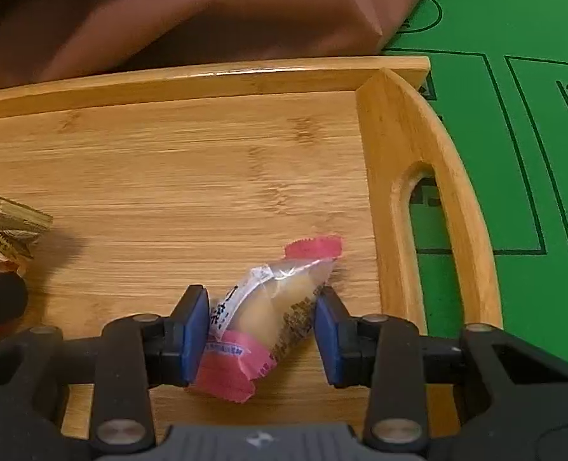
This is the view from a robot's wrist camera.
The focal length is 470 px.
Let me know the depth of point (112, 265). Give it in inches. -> The depth is 8 in.
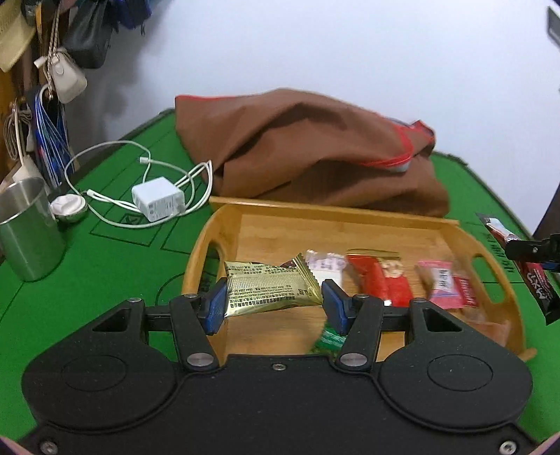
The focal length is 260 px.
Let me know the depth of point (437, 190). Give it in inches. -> The depth is 13 in.
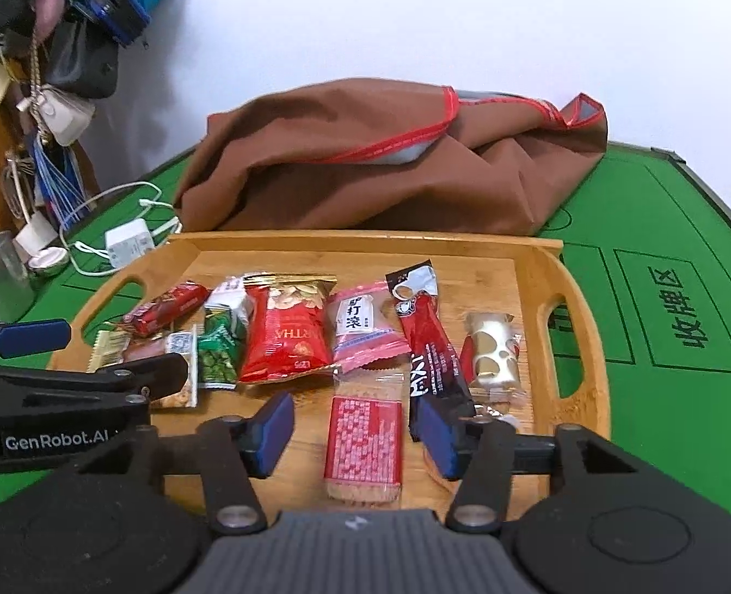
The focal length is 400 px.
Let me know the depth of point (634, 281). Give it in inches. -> The depth is 12 in.
